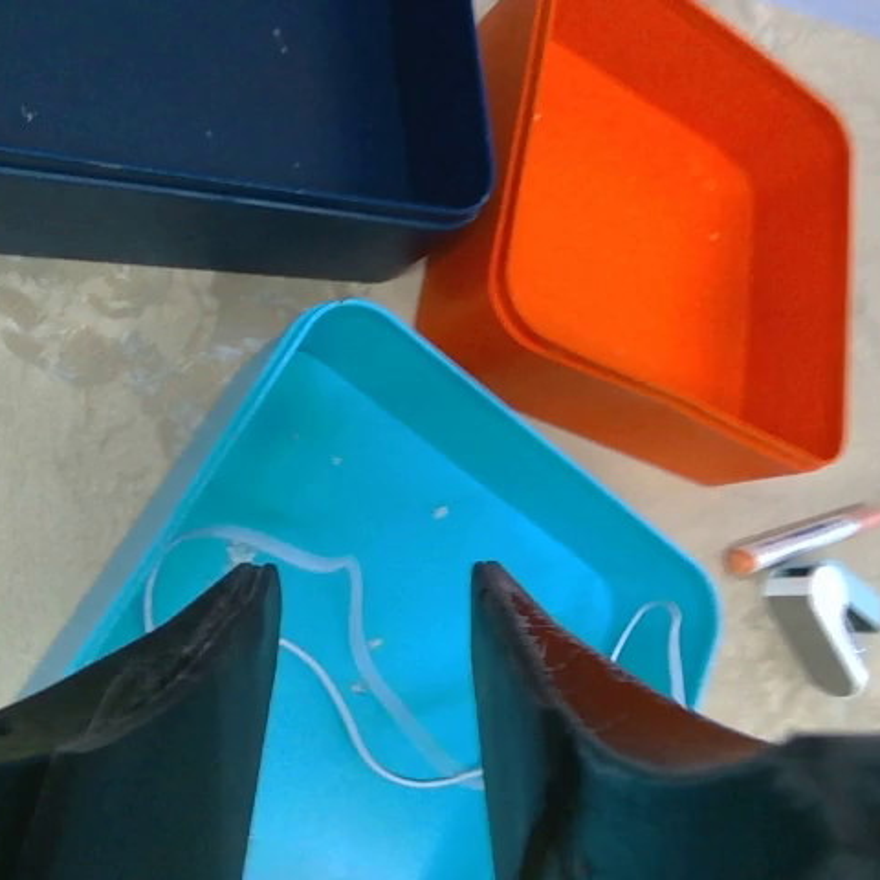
1. Which border of the frame, left or right, lies furthest from the marker at (840,523)?
left
2. Which vertical edge of the frame is the closest one to the marker at (840,523), right or left?
right
